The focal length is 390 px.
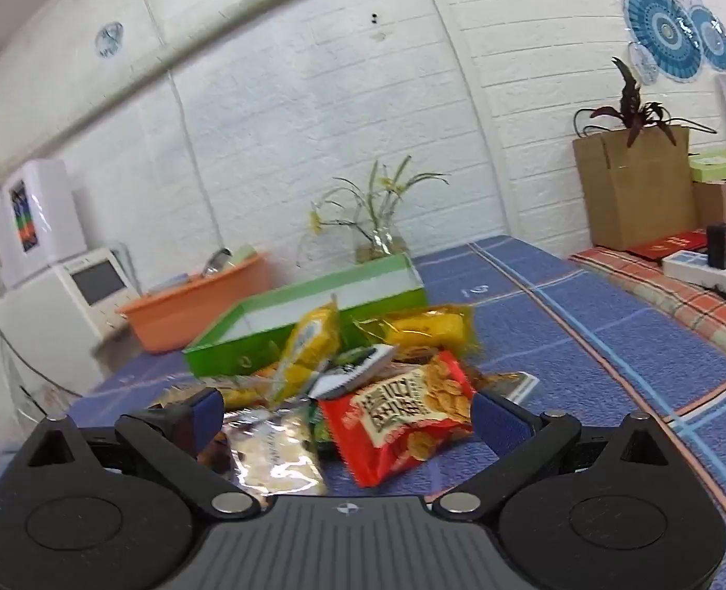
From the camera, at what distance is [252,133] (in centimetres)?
82.6

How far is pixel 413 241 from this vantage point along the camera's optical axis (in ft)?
2.862

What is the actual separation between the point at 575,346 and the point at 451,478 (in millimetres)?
179

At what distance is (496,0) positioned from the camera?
0.689 metres

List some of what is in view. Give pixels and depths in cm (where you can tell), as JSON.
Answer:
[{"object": "cracker packet", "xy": [275, 456], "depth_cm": 24.9}, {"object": "power strip", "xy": [707, 269]}, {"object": "red packet", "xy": [405, 415], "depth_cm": 24.4}]

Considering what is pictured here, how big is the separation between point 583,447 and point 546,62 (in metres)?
0.954

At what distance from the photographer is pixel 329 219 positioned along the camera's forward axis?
0.835m

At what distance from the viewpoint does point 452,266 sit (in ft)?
2.299

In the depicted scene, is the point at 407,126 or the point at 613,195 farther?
the point at 407,126

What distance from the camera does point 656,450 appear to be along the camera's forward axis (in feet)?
0.205

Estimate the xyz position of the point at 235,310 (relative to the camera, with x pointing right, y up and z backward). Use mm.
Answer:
(-197, -24, -581)

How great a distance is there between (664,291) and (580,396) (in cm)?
40.0

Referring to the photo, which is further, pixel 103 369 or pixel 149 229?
pixel 149 229

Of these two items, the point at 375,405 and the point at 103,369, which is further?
the point at 103,369

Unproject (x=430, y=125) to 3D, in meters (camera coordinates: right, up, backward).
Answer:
(0.153, 0.376, -0.797)

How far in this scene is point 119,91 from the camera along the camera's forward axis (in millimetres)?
772

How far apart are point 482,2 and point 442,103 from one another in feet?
0.982

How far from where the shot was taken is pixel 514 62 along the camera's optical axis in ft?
2.405
